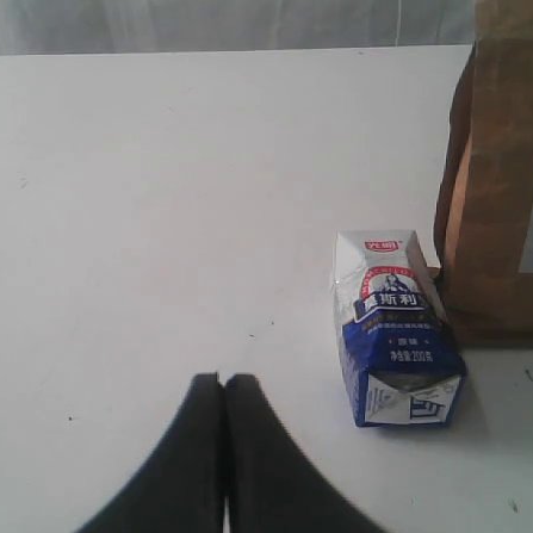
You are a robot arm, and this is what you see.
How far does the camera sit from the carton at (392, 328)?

26.3 cm

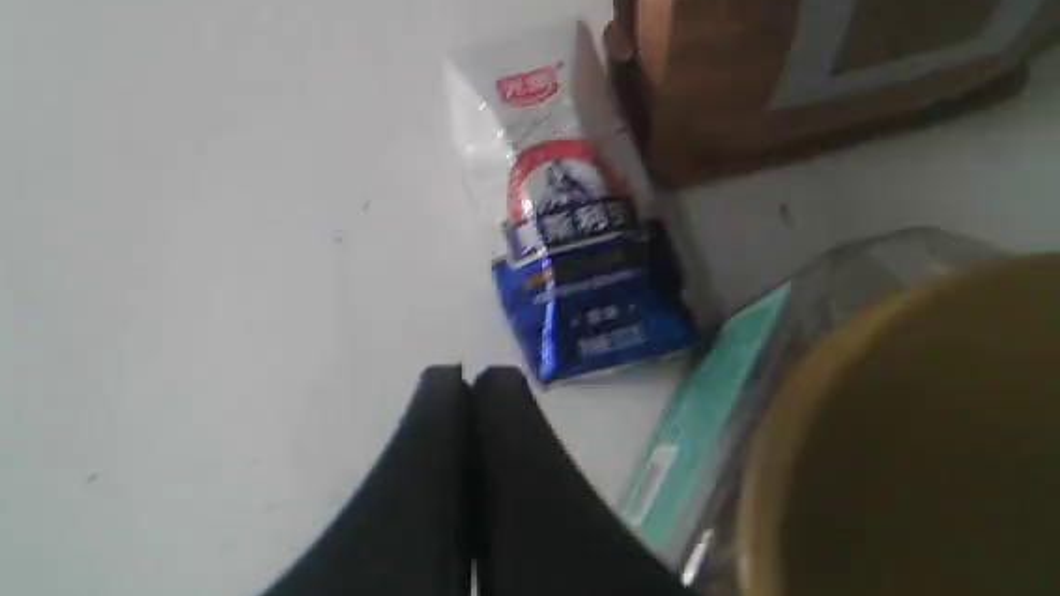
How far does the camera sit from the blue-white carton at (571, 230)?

25.0 cm

